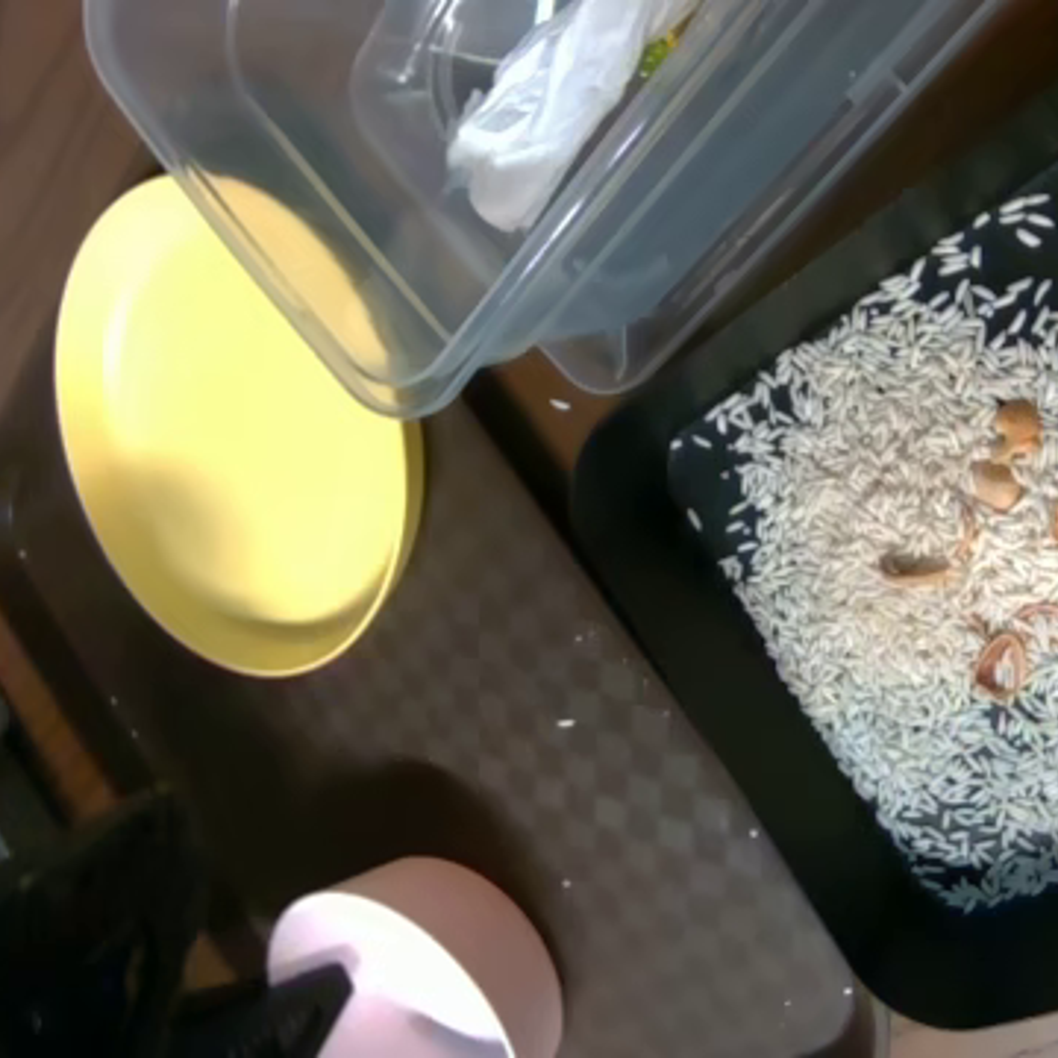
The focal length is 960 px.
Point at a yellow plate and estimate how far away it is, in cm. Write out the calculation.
Location: (245, 480)
Edge pixels: (64, 301), (374, 610)
Apparent size = √((374 − 64)² + (610 − 301)²) = 438 px
Real size ≈ 17.4 cm
Depth = focal length × real size ÷ apparent size = 960 × 17.4 ÷ 438 = 38.1 cm
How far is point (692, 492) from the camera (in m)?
0.288
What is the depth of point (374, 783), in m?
0.384
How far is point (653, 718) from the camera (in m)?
0.313
